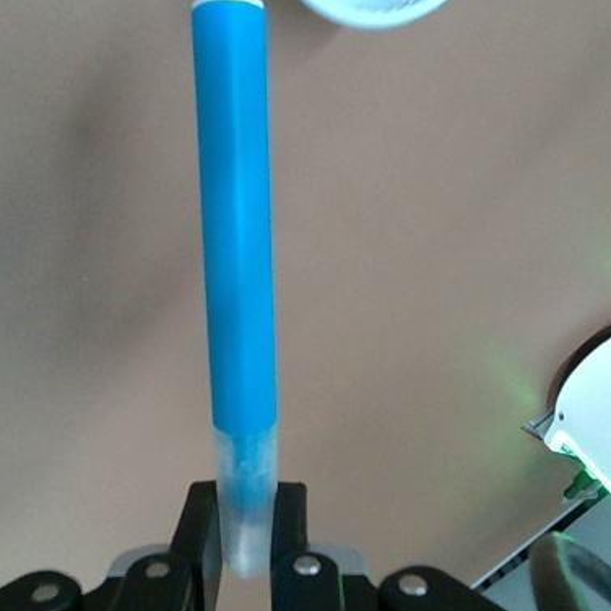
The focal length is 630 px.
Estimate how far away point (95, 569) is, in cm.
51.4
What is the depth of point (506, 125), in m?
0.390
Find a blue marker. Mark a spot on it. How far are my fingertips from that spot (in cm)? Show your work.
Where the fingertips would meet: pixel (246, 515), depth ≈ 16.4 cm
Blue marker: pixel (233, 205), depth ≈ 12.8 cm
Forward = object depth - fingertip depth = 12.8 - 16.4 = -3.6 cm
Right of the fingertips ≈ 0.0 cm
Down from the fingertips ≈ -7.6 cm
Total distance = √(forward² + right² + down²) = √((-3.6)² + 0.0² + (-7.6)²) = 8.4 cm
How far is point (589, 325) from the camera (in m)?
0.533
